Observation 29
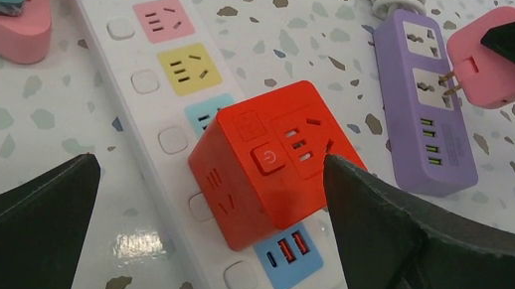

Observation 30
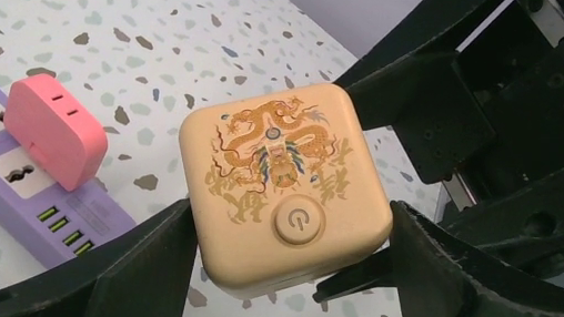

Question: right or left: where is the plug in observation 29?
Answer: Right.

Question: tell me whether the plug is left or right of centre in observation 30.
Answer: Left.

